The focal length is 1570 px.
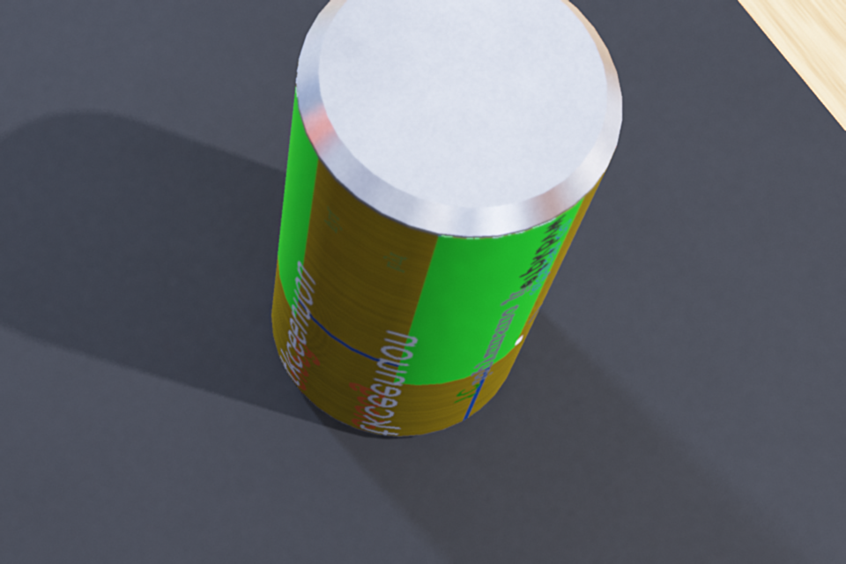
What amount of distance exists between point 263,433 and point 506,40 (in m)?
0.136

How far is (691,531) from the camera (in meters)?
0.407

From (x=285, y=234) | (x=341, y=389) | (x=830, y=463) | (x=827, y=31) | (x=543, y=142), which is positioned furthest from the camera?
(x=827, y=31)

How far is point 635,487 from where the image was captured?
0.410 meters

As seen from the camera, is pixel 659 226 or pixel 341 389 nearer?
pixel 341 389

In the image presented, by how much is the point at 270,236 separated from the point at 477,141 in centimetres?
13.3

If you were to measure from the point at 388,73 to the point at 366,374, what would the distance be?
8.7cm

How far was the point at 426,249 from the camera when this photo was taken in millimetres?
308

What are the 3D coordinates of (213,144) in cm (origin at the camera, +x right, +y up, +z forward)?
(-5.8, 3.8, 43.7)

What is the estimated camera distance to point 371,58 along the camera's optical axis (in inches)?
12.24

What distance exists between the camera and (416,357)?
0.356 m

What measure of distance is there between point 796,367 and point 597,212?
0.228 ft

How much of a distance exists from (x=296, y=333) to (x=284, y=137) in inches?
3.20

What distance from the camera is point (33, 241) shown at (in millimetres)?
418

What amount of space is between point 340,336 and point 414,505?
63mm

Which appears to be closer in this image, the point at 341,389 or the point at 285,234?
the point at 285,234

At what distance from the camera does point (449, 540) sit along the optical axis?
1.304 feet

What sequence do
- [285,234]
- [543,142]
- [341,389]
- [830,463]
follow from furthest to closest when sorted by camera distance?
[830,463]
[341,389]
[285,234]
[543,142]

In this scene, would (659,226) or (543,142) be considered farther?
(659,226)

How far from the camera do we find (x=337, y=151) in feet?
0.993

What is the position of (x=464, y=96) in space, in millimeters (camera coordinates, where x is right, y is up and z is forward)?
(8, 37, 310)

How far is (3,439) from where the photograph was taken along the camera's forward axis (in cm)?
39.4

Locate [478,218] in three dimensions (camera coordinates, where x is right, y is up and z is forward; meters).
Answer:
(0.011, 0.012, 0.300)
